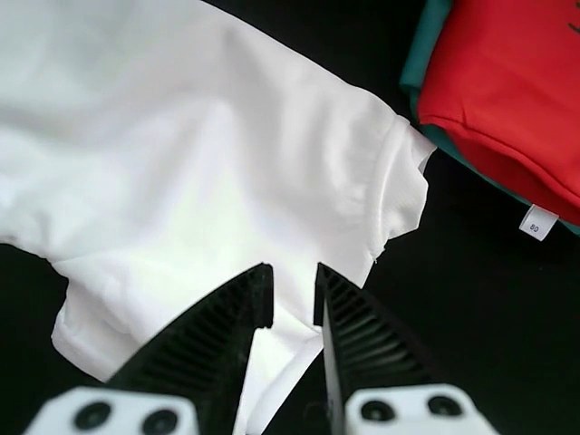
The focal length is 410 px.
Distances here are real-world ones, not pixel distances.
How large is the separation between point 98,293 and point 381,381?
0.539 ft

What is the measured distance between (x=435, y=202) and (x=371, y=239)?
44mm

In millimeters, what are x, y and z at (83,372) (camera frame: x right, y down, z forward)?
(-102, 81, 209)

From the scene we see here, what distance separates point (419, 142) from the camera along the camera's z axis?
228mm

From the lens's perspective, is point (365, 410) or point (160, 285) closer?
point (365, 410)

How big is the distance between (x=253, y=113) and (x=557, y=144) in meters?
0.15

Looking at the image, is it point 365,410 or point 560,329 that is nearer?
point 365,410

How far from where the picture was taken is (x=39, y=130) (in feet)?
0.66

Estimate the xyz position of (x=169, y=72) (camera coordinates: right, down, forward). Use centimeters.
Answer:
(-5.9, -7.1, 21.0)

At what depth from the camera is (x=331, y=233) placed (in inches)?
8.87

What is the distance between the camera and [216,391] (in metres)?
0.08

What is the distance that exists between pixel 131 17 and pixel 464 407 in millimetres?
216

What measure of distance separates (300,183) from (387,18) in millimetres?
105

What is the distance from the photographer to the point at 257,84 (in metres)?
0.22

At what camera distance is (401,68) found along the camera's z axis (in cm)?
23.3

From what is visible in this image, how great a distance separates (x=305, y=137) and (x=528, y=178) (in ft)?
0.37

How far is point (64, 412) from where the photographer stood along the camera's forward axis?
0.07m

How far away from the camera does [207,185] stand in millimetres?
214

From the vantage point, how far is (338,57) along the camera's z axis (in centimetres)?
22.6

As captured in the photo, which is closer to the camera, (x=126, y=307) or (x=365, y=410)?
(x=365, y=410)

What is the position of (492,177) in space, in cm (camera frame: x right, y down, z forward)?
(10.5, -1.8, 21.0)
